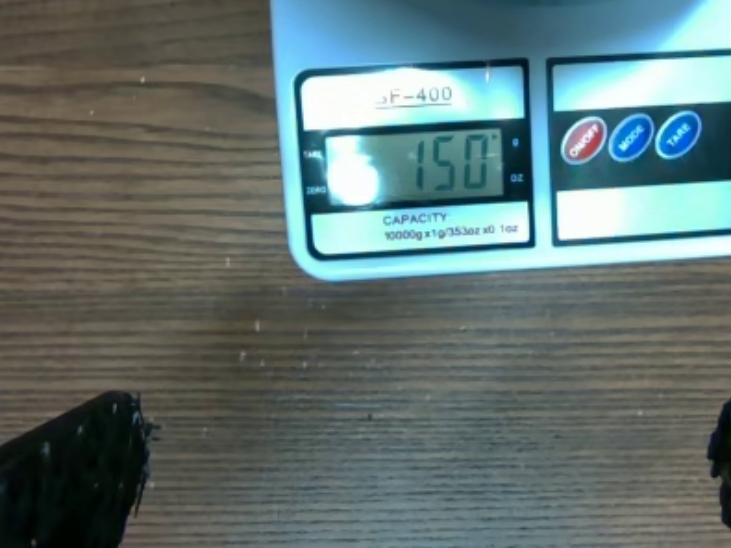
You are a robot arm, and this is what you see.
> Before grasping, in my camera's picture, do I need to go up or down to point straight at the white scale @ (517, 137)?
In the picture, up.
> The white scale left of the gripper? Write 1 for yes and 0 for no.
0
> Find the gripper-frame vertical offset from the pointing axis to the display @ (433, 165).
Offset is 7 millimetres up.
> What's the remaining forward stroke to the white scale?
Roughly 100 millimetres.
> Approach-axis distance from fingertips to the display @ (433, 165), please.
Around 97 millimetres to go.
